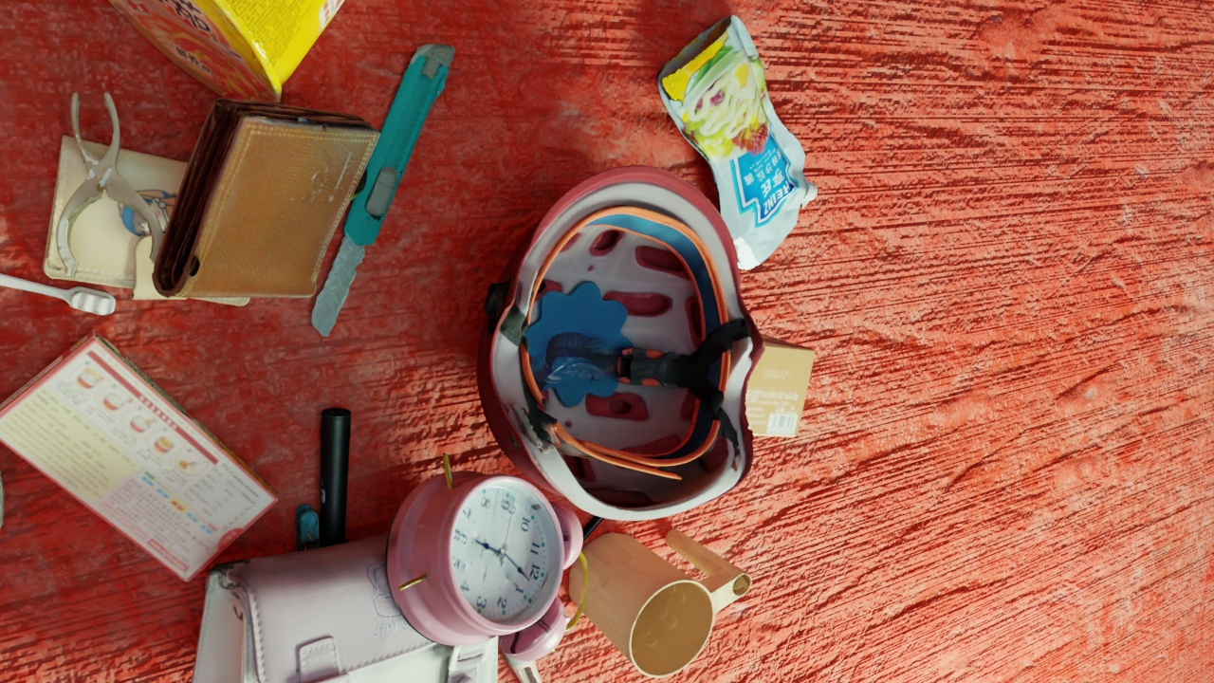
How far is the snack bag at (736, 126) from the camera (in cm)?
72.7
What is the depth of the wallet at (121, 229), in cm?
52.1
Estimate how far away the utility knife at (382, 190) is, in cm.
58.8
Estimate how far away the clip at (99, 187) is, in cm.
48.6
